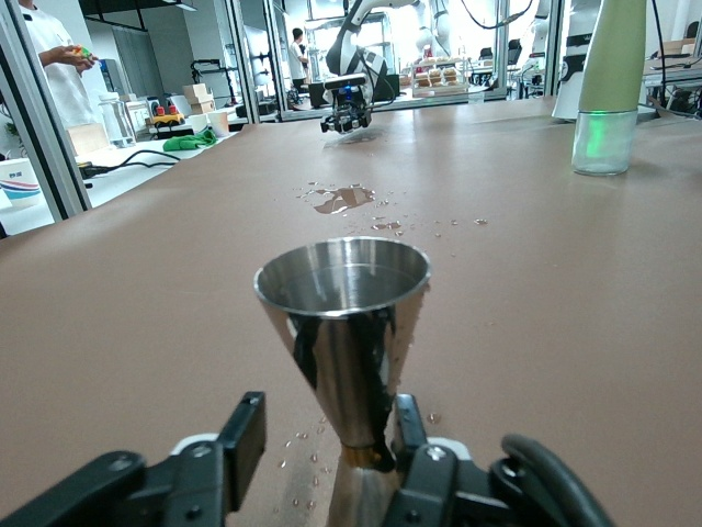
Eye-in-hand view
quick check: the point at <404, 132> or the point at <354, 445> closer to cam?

the point at <354, 445>

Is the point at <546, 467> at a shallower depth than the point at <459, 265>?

yes

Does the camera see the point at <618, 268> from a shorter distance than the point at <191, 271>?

yes

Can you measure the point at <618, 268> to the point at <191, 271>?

38.5 cm

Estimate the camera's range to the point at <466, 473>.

11.3 cm

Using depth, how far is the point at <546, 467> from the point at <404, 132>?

112.3 cm

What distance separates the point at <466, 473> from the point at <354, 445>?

3.4 cm

